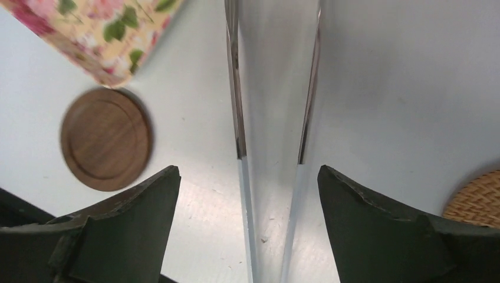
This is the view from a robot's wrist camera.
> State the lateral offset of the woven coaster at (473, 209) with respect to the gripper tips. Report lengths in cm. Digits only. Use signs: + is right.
+15.1
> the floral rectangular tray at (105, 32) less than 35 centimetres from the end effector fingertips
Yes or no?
yes
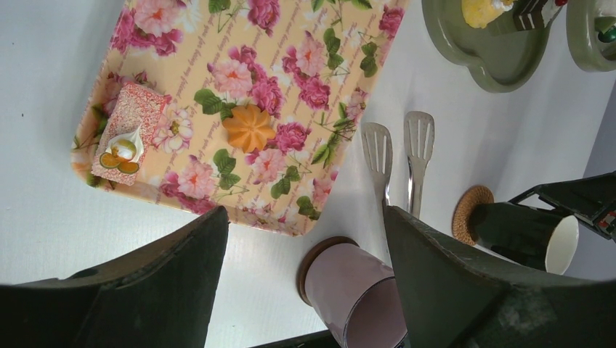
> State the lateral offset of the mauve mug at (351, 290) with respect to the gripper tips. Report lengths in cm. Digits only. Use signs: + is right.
+3.9
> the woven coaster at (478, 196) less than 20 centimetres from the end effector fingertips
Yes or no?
no
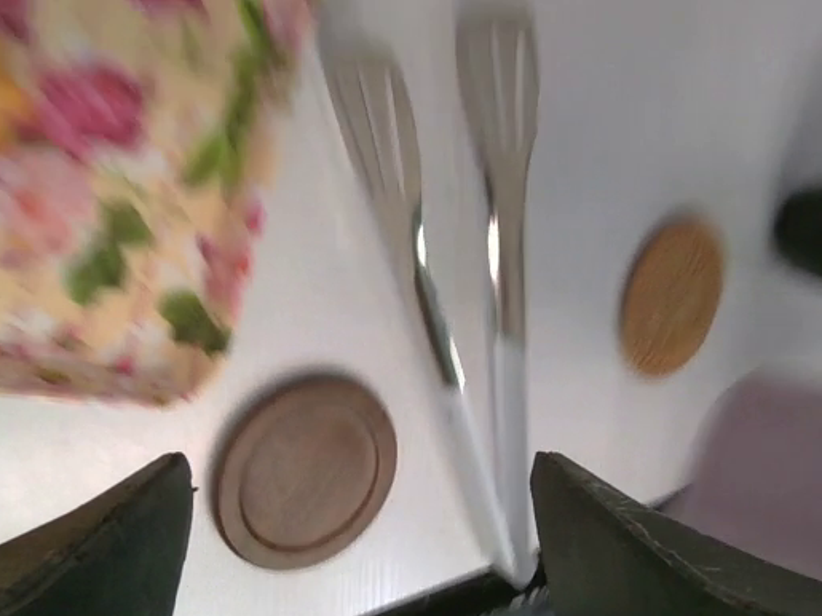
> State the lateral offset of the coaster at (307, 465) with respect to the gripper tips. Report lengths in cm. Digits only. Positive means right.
-2.5
